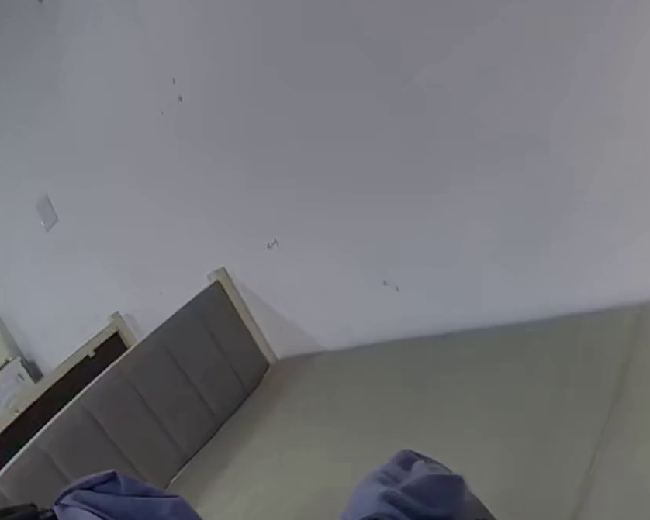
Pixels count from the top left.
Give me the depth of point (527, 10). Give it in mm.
about 767 millimetres
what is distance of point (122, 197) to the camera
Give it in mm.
about 1667 millimetres
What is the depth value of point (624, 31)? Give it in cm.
about 67.9 centimetres
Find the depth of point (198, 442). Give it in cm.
about 125.9 centimetres
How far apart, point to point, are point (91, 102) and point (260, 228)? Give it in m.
about 0.896 metres
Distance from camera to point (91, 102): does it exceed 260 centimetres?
no
